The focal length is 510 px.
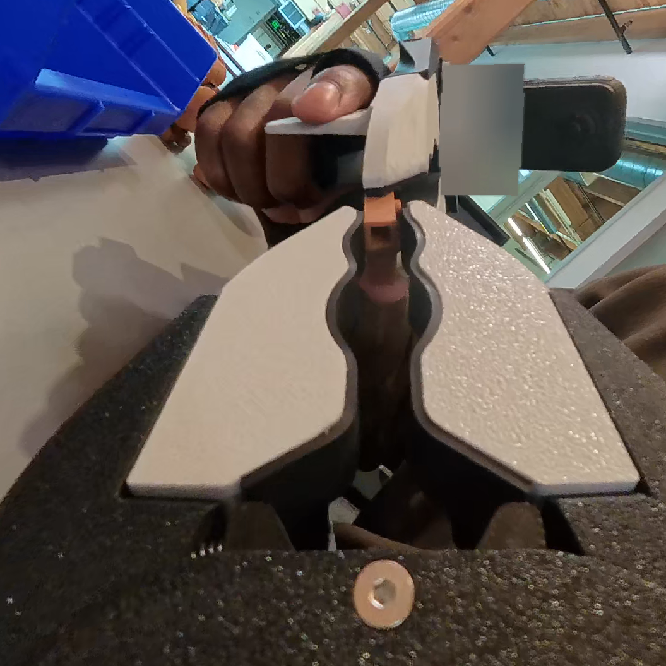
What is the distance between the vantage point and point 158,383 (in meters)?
0.083

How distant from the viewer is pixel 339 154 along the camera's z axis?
0.684 ft

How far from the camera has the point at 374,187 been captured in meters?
0.131

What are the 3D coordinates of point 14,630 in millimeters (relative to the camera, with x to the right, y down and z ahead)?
(-30, 28, 61)

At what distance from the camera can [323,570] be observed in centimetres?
5.7

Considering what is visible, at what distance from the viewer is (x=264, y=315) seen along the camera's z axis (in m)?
0.093

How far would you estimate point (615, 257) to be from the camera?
7.251 ft

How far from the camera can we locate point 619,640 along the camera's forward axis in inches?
1.94

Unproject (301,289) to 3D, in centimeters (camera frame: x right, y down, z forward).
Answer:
(-0.5, -1.0, 9.7)

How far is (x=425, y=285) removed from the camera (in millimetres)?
96

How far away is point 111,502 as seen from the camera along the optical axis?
0.229 feet
